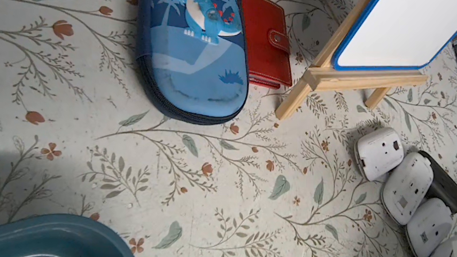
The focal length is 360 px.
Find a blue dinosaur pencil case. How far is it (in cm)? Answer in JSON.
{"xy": [192, 55], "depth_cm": 32.9}
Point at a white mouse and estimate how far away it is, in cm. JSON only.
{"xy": [427, 229], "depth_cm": 50.5}
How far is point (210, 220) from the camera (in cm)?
32.9
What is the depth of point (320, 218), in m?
0.418
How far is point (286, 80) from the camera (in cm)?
42.3
